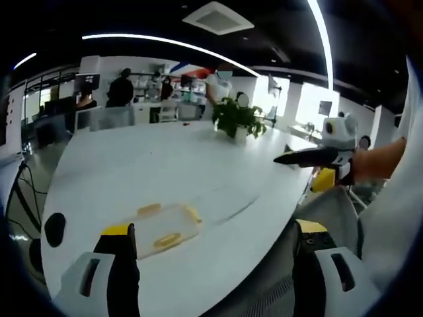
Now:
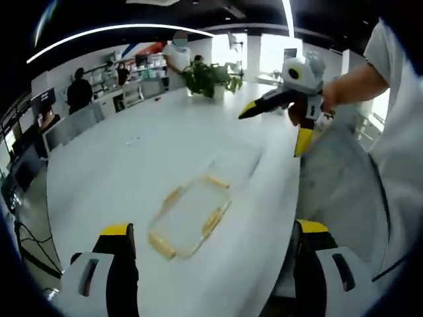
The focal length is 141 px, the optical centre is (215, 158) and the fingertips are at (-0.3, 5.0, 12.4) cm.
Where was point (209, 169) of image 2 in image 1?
[194, 200]
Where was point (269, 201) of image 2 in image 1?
[233, 246]
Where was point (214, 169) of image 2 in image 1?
[199, 202]
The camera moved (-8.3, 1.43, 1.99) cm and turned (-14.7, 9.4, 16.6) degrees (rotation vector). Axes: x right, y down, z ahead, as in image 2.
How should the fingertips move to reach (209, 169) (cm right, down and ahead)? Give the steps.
In image 1: (194, 200)
Lens distortion: small
Without the rotation = (194, 200) rotated by (14.7, -9.4, -16.6) degrees = (179, 171)
Parallax in x = 179 - 209 = -30 px
Pixels from centre = 179 - 215 = -36 px
Depth = (focal length · move right - pixels from centre · move ahead) / parallax = (141 · (-8.3) - (-36) · 1.99) / (-30) = (-1170.3 - (-71.64)) / (-30) = -1098.66 / (-30) = 36.6 cm
Right of the camera = (x - centre x) · depth / focal length = (209 - 215) · 36.6 / 141 = -1.6 cm
Down from the camera = (y - centre y) · depth / focal length = (169 - 158) · 36.6 / 141 = 2.9 cm
Offset = (right, down, depth) - fingertips = (-1.6, 2.9, 36.6) - (-0.3, 5.0, 12.4) = (-1.3, -2.1, 24.2) cm
Between the fingers? no
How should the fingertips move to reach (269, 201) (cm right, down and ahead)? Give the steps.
In image 1: (233, 246)
Lens distortion: large, but it has little effect on this depth
Without the rotation = (233, 246) rotated by (14.7, -9.4, -16.6) degrees = (226, 197)
Parallax in x = 226 - 269 = -43 px
Pixels from centre = 226 - 215 = 11 px
Depth = (focal length · move right - pixels from centre · move ahead) / parallax = (141 · (-8.3) - 11 · 1.99) / (-43) = (-1170.3 - 21.89) / (-43) = -1192.19 / (-43) = 27.7 cm
Right of the camera ≈ 11.7 cm
Down from the camera ≈ 9.1 cm
Offset = (right, down, depth) - fingertips = (11.7, 9.1, 27.7) - (-0.3, 5.0, 12.4) = (12.0, 4.1, 15.3) cm
Between the fingers? no
